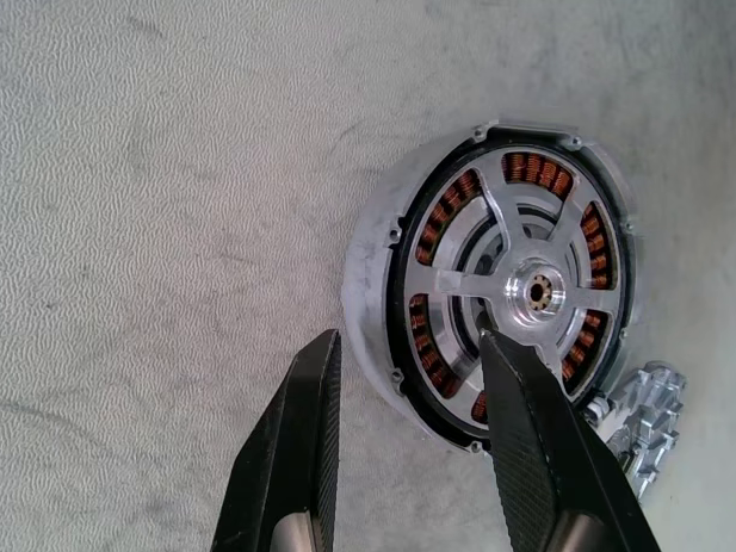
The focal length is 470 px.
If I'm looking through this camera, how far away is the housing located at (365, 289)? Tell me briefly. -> I'd estimate 11.4 cm.
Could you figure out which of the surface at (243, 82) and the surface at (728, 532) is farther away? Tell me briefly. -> The farther one is the surface at (728, 532).
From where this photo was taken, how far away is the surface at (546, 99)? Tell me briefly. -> 16.9 cm from the camera.
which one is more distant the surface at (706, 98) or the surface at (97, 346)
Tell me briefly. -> I'd go with the surface at (706, 98).
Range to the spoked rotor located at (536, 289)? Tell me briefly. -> It's roughly 12.8 cm from the lens.
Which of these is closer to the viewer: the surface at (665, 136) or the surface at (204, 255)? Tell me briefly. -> I'd say the surface at (204, 255).
